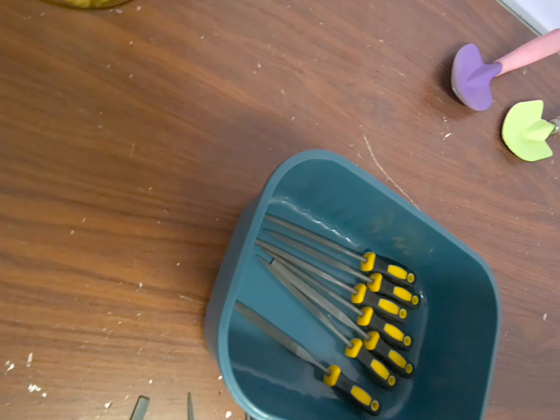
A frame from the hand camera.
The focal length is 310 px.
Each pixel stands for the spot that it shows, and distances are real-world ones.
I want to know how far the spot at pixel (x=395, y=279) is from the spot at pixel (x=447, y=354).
~3.1 inches.

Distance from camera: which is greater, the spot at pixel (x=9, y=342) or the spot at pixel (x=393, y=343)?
The spot at pixel (x=393, y=343).

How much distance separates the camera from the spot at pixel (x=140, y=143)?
~8.7 inches.

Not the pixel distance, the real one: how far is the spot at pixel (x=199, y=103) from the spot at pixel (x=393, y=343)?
~10.3 inches.

